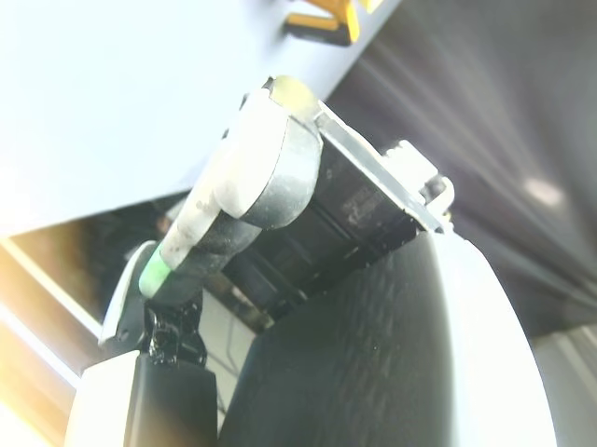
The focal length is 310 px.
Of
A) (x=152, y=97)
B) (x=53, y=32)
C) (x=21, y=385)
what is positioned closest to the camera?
(x=53, y=32)

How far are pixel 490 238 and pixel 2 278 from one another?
84.7 centimetres

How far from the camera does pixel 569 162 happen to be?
21.36 inches

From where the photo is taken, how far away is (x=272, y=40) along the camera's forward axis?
0.971 ft

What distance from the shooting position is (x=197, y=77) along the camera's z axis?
0.262 metres

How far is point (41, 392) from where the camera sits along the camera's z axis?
0.380 meters

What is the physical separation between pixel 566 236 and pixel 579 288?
0.130 meters

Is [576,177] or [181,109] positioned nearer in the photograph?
[181,109]

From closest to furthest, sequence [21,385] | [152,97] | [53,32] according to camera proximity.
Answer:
[53,32] < [152,97] < [21,385]

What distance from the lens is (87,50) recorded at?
17.5 cm

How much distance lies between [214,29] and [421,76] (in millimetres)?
446

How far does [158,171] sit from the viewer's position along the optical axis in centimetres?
33.1

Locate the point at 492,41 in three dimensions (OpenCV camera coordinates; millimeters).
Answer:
(287, -326, 501)

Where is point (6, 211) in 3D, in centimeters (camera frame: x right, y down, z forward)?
(-23.8, -2.0, 22.8)

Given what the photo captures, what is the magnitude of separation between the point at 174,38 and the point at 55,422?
1.512ft

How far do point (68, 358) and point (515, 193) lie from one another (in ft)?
2.623

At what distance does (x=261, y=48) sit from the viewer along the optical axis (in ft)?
0.961

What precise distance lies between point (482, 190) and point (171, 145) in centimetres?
57.0

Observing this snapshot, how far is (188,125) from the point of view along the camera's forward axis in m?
0.306

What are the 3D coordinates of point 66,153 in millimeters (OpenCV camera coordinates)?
(-188, -63, 225)

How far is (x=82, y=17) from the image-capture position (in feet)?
0.522

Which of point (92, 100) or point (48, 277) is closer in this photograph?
point (92, 100)

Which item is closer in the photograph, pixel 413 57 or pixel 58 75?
pixel 58 75
